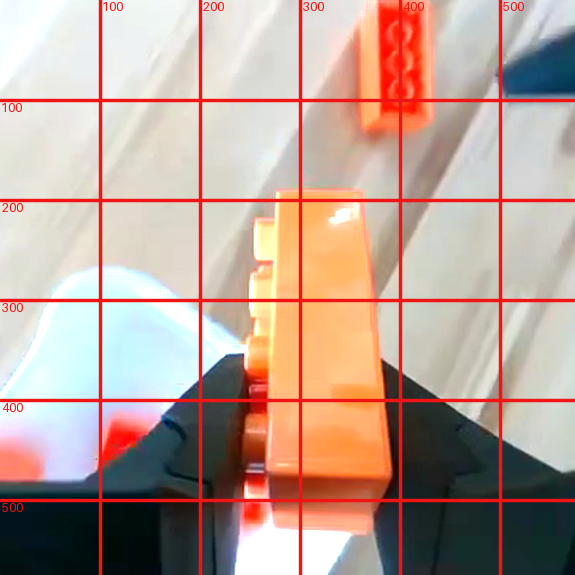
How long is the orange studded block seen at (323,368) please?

~6.6cm

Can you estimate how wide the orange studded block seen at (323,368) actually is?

~2.3cm

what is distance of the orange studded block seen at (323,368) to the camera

~8.5cm

